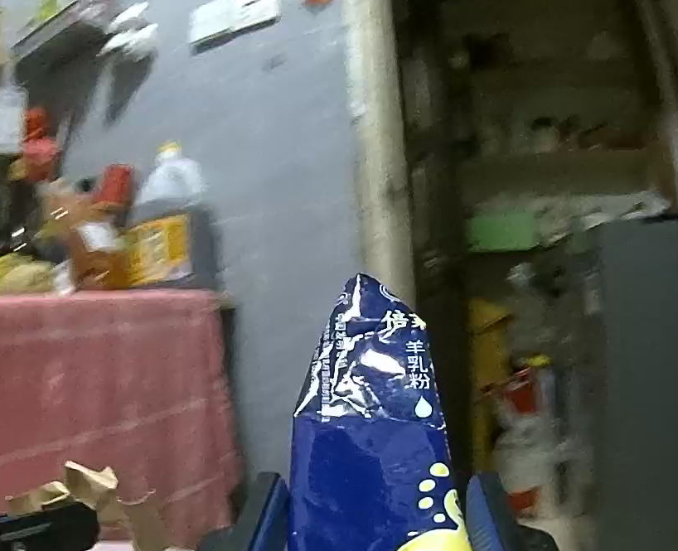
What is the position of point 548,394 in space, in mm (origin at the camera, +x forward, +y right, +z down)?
(1487, 664, 364)

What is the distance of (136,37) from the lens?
2.807 feet

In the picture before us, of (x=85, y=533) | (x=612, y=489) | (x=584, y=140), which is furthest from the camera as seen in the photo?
(x=584, y=140)

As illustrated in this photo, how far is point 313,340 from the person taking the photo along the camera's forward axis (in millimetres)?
739

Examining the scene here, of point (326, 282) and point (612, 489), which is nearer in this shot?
point (326, 282)

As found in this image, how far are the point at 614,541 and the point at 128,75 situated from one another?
1413mm

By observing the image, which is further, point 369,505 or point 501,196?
point 501,196

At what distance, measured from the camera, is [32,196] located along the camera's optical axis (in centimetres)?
77.4

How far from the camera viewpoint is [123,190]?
847mm

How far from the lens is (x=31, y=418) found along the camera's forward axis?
40.8 centimetres

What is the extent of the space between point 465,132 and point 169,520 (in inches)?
70.56

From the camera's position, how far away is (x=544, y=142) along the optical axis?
1.861 m

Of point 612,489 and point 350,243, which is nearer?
point 350,243

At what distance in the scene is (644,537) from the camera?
0.851 m

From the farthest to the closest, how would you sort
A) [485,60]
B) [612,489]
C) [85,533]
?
[485,60], [612,489], [85,533]

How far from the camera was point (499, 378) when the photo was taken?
154.8 cm

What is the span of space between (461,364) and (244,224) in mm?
905

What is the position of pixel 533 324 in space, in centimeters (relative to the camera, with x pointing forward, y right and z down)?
(158.7, 63.7, 14.8)

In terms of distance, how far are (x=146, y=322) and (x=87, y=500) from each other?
17.28 inches

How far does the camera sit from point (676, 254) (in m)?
0.870

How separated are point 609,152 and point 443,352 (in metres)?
1.075

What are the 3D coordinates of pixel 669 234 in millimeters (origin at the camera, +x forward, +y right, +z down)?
(878, 662, -110)

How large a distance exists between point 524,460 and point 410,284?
100.4 cm
